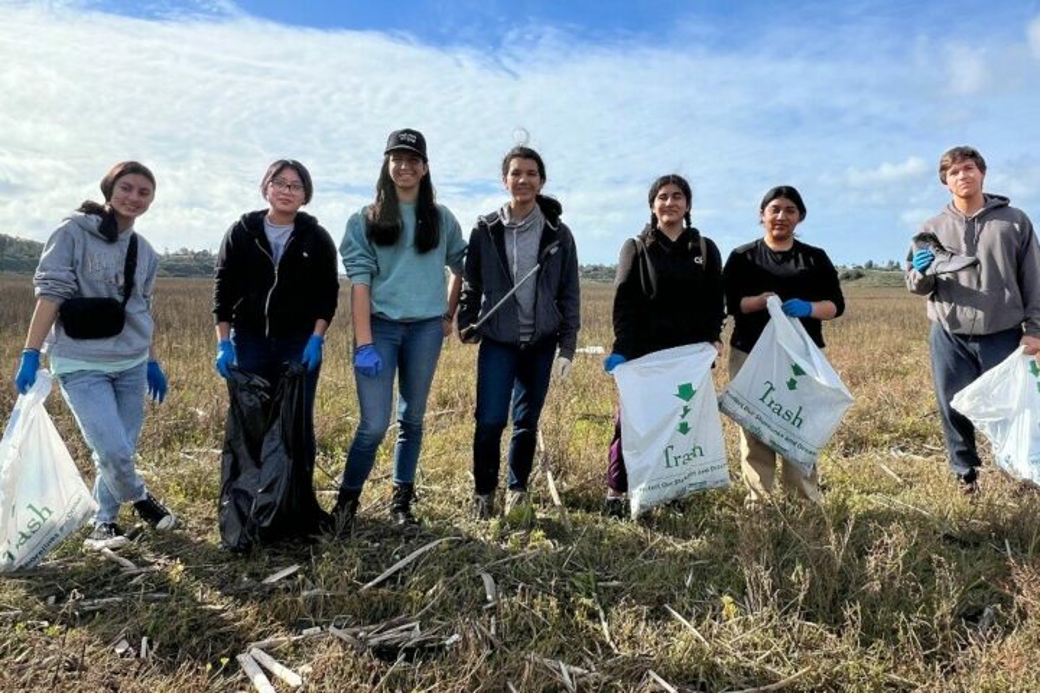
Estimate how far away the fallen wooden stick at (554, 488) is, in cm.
386.7
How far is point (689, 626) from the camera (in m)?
2.575
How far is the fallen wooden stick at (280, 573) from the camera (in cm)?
294.9
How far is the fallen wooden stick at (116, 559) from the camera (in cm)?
311.2
